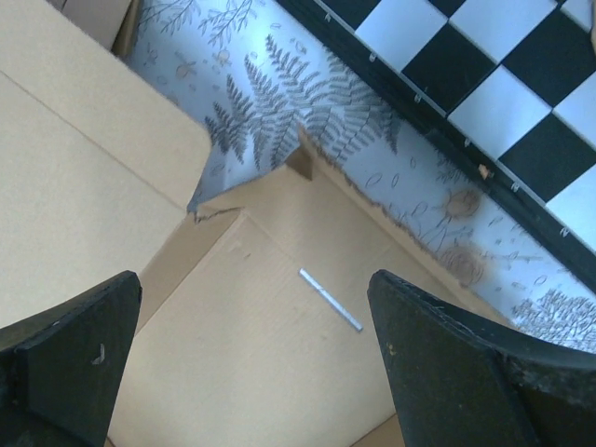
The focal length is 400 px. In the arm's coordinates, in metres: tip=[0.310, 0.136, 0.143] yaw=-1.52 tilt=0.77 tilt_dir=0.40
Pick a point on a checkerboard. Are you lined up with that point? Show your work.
Checkerboard: pixel (492, 62)
Going straight down, the gripper lands at: (318, 223)
Offset right in the image ≈ 0.095 m
Offset up in the image ≈ 0.094 m
Image right, in the arm's axes = (cos(yaw), sin(yaw)) = (cos(-1.52), sin(-1.52)) = (0.051, -0.999)
Image up, in the arm's axes = (-sin(yaw), cos(yaw)) = (0.999, 0.051)
Move = offset right · image right + offset up · image up = 0.095 · (0.051, -0.999) + 0.094 · (0.999, 0.051) = (0.099, -0.090) m
Target = tip + move = (0.310, 0.136) + (0.099, -0.090) = (0.409, 0.046) m
Length of the move = √(0.099² + (-0.090)²) = 0.134 m
Lined up (within 0.02 m)? 0.134 ≥ 0.02, so no
